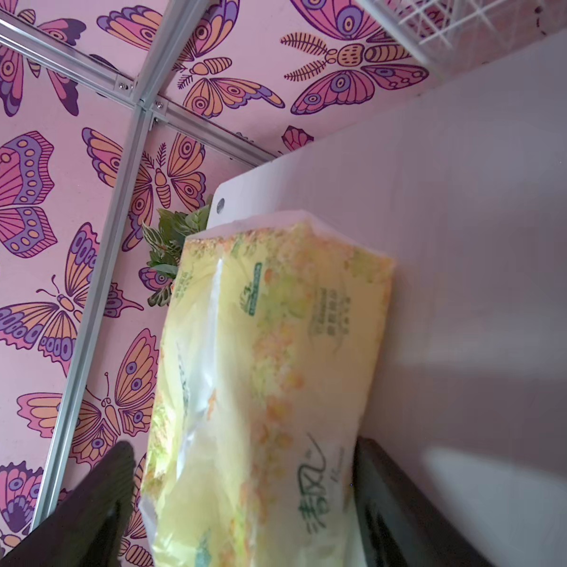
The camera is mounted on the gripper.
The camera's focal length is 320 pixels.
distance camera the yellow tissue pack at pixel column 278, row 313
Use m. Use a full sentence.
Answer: Relative to the camera, the yellow tissue pack sits at a depth of 0.095 meters.
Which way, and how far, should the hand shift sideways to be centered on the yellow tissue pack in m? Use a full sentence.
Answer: Taken left-right from the claw, the yellow tissue pack is located 0.009 meters right.
